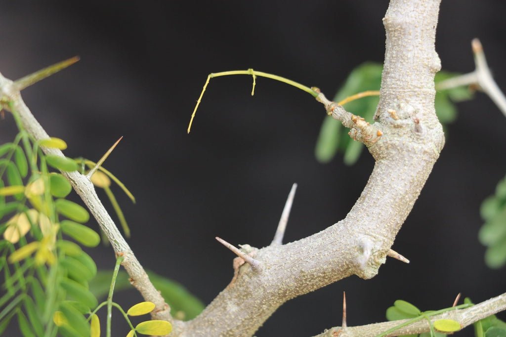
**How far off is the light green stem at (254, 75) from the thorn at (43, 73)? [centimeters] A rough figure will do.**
8 cm

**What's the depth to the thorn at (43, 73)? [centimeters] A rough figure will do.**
21 cm

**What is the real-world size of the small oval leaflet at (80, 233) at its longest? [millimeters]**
13 mm

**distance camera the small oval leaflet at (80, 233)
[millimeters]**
213 mm

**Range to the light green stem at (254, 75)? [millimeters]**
255 mm

